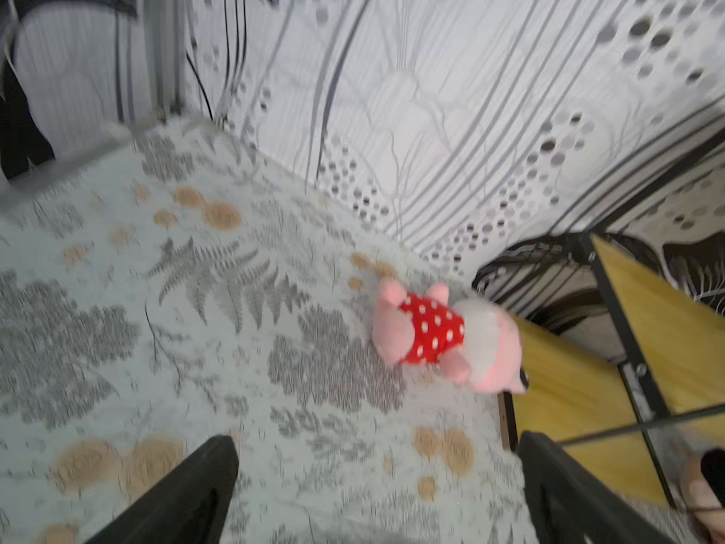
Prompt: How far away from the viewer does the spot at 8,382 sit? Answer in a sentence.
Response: From the viewpoint of this photo, the spot at 8,382 is 210 millimeters away.

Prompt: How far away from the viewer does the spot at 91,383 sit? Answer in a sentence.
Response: From the viewpoint of this photo, the spot at 91,383 is 228 millimeters away.

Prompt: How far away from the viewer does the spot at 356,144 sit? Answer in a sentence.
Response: From the viewpoint of this photo, the spot at 356,144 is 415 millimeters away.

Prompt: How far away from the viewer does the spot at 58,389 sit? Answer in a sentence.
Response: From the viewpoint of this photo, the spot at 58,389 is 218 millimeters away.

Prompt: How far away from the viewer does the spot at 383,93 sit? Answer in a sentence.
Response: From the viewpoint of this photo, the spot at 383,93 is 369 millimeters away.

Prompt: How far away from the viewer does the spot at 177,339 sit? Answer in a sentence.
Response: From the viewpoint of this photo, the spot at 177,339 is 266 millimeters away.

